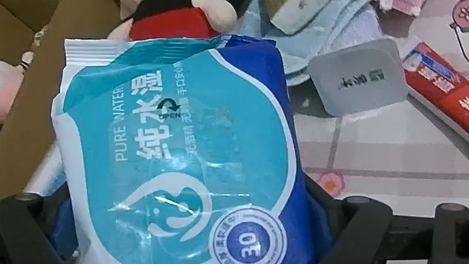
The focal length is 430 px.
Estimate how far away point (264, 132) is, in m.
0.117
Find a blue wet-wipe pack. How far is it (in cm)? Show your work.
Pixel: (185, 152)
Opposite edges: (66, 174), (301, 166)
Span in pixels = sqrt((301 - 66)^2 + (174 - 166)^2) = 235 px
Actual span: about 6.4 cm
Depth = focal length * actual span / span in pixels = 430 * 6.4 / 235 = 11.7 cm
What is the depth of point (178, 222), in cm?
10.4
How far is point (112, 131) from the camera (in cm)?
11.9
